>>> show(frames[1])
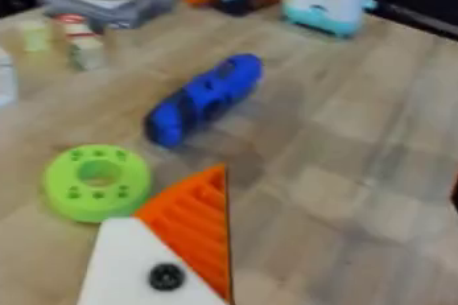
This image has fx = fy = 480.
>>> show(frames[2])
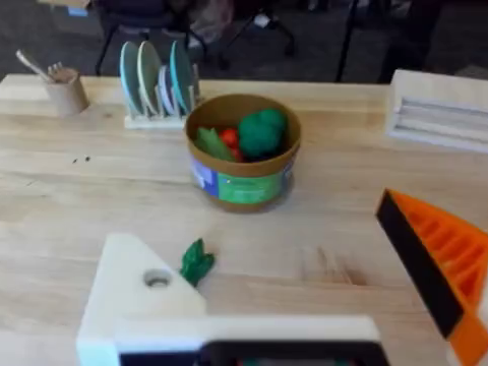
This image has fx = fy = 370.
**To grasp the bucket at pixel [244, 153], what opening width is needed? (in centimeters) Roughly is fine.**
~12 cm

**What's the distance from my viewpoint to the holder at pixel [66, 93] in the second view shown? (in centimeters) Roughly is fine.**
~61 cm

